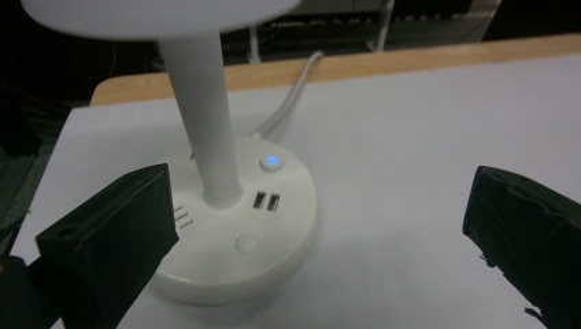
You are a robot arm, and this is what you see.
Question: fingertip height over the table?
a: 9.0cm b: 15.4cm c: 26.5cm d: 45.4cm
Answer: a: 9.0cm

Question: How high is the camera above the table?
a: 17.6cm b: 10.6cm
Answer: a: 17.6cm

